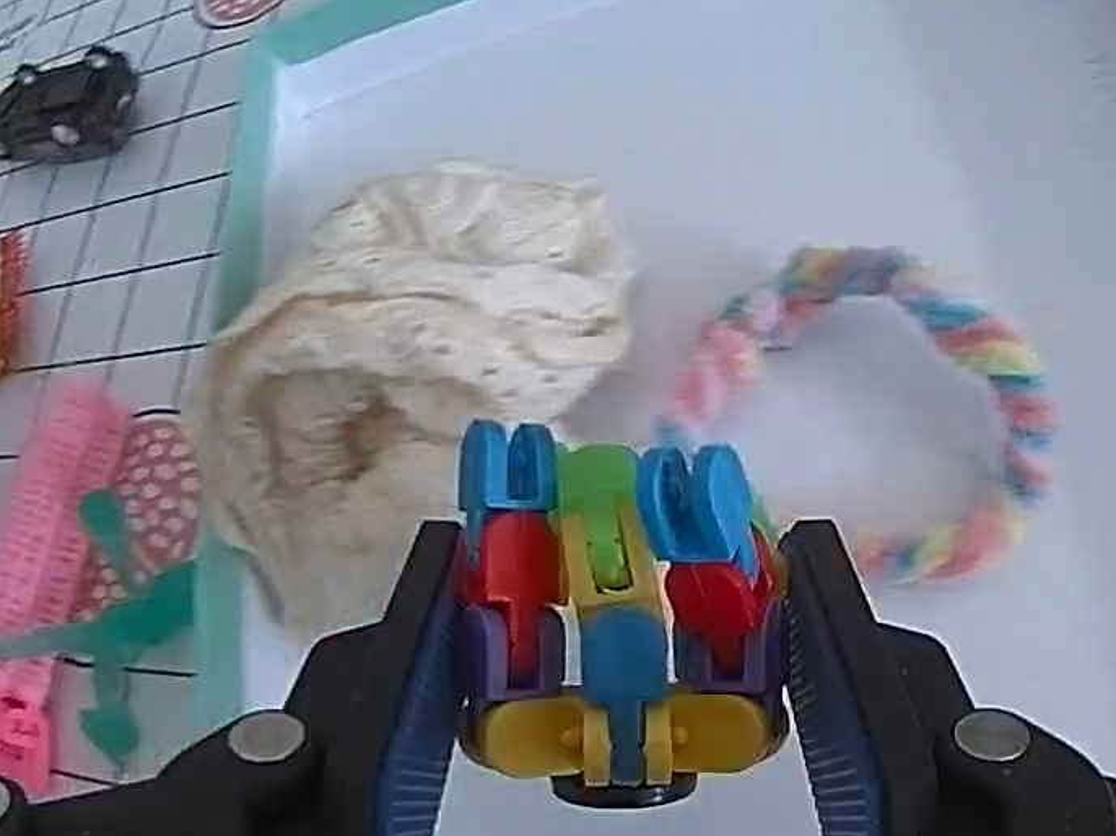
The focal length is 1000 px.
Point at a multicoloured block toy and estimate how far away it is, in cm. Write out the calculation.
Location: (656, 552)
Opposite edges: (461, 613), (778, 613)
Apparent size = 778 − 461 = 317 px
Real size ≈ 3.3 cm
Distance = focal length × real size ÷ apparent size = 1000 × 3.3 ÷ 317 = 10.4 cm
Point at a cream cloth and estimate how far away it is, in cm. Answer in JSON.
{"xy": [448, 295], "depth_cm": 17.1}
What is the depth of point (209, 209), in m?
0.279
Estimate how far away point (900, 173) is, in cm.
21.3
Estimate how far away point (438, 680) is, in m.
0.094
